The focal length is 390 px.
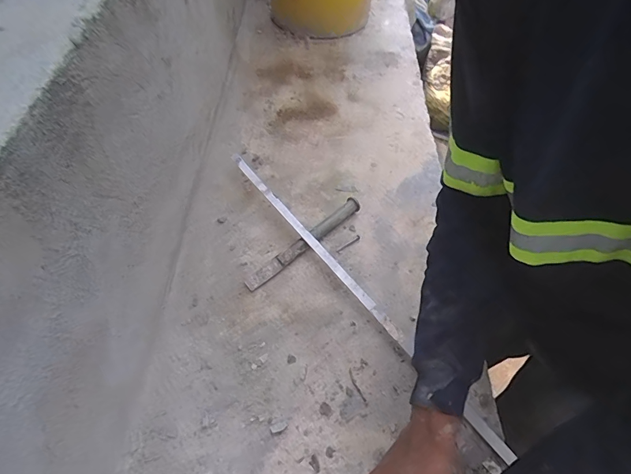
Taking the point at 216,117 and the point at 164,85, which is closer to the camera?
the point at 164,85

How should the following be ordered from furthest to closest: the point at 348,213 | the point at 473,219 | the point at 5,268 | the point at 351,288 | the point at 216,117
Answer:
the point at 216,117 > the point at 348,213 > the point at 351,288 > the point at 473,219 > the point at 5,268

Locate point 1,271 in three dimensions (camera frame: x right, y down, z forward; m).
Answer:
(-0.210, 0.023, 0.252)

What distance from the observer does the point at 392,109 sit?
2.899ft

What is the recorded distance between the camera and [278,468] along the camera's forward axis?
0.451 m

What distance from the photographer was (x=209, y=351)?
1.750ft

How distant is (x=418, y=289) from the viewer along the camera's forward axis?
61.0 cm

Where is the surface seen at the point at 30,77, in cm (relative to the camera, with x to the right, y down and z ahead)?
(-21.2, -11.9, 28.4)

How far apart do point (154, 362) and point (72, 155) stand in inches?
11.51

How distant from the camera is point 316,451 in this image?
1.532ft

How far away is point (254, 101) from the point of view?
86.5 cm

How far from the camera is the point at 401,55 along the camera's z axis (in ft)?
3.365

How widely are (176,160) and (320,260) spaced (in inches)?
10.72

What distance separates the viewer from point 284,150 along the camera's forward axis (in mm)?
789

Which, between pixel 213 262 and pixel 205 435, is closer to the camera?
pixel 205 435

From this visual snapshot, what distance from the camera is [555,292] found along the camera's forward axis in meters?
0.366

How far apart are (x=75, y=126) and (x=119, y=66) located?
107mm

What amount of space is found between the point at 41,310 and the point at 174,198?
12.06 inches

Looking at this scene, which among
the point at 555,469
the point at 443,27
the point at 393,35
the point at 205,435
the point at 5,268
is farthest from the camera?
the point at 443,27

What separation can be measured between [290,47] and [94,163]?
811 millimetres

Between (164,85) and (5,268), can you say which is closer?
(5,268)

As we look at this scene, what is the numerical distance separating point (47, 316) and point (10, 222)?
8.3cm

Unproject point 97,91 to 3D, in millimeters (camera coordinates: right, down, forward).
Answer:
(-200, -134, 353)
